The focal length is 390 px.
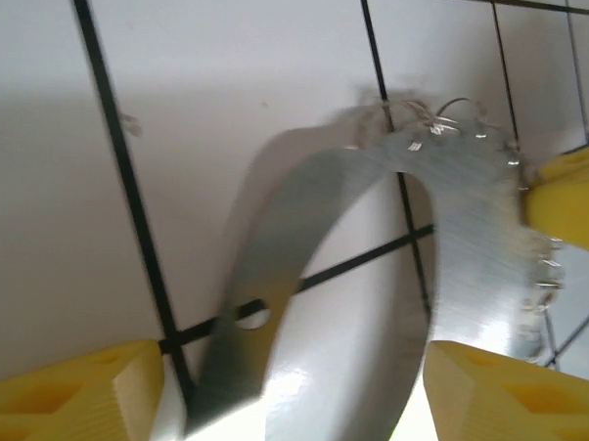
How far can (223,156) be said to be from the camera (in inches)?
4.33

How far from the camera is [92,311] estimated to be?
89 mm

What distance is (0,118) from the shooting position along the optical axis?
0.081 meters

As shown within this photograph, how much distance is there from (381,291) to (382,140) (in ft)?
0.188

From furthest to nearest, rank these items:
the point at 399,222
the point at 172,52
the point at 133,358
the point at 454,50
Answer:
the point at 454,50 → the point at 399,222 → the point at 172,52 → the point at 133,358

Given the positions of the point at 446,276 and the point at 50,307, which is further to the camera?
the point at 446,276

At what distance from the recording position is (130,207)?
0.095m

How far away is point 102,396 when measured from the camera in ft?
0.223

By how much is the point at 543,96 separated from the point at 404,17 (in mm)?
126

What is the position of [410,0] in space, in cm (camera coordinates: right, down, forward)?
(4.9, -9.3, 16.2)

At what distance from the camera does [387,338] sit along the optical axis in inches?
5.72

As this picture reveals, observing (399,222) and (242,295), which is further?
(399,222)

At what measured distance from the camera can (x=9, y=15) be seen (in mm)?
82

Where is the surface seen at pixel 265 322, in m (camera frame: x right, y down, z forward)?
(-0.009, 0.030, 0.116)

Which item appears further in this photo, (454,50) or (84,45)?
(454,50)

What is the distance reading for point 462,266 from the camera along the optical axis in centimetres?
17.1

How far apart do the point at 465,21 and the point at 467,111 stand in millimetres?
45

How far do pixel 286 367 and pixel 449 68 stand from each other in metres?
0.147

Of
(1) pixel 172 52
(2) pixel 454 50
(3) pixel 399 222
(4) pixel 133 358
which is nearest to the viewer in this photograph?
(4) pixel 133 358

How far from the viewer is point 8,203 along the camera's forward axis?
8.1cm

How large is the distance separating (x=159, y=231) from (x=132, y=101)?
3.4cm

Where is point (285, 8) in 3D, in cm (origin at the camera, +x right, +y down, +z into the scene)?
(-0.3, -6.9, 12.4)

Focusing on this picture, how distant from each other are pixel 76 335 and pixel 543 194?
15.4cm
